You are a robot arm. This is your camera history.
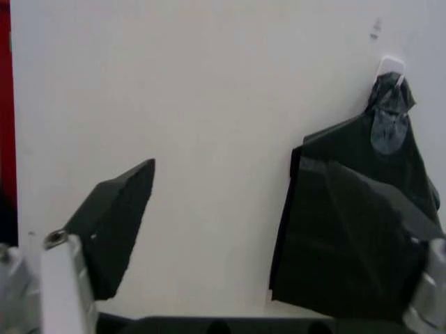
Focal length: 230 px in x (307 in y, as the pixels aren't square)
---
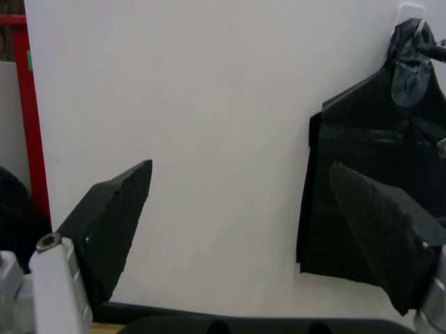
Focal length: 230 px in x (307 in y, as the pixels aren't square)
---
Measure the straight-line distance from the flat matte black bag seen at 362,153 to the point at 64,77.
Around 64.4 centimeters.
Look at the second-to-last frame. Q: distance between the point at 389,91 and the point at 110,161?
Around 58.6 centimeters.
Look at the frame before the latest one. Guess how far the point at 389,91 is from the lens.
Around 43.2 centimeters.
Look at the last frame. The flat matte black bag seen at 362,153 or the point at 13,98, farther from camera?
The point at 13,98.
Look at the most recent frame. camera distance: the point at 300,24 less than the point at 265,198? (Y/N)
Y.
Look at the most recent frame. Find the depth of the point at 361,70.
Around 46.1 centimeters.
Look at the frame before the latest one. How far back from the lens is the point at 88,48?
Around 45.5 centimeters.
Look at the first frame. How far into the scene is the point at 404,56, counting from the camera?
Around 45.4 centimeters.
